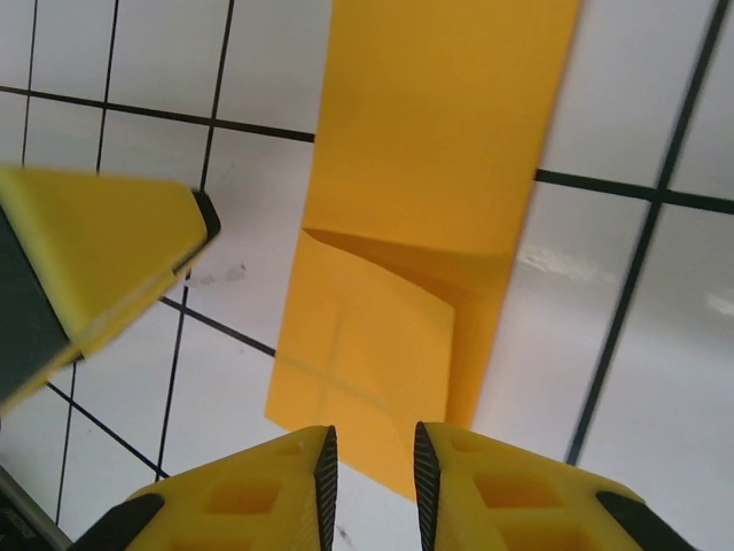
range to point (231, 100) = 22.2 centimetres
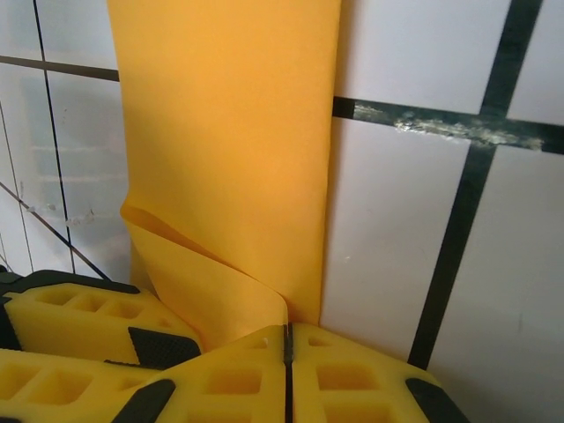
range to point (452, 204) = 6.1 centimetres
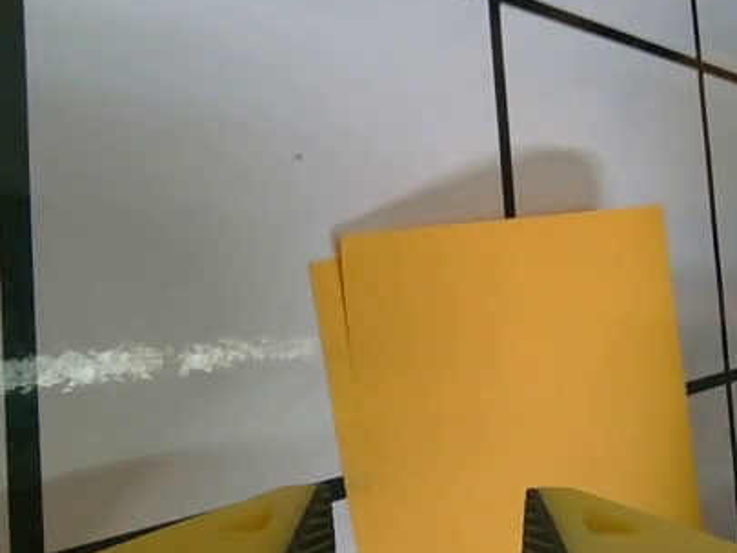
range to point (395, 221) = 13.8 centimetres
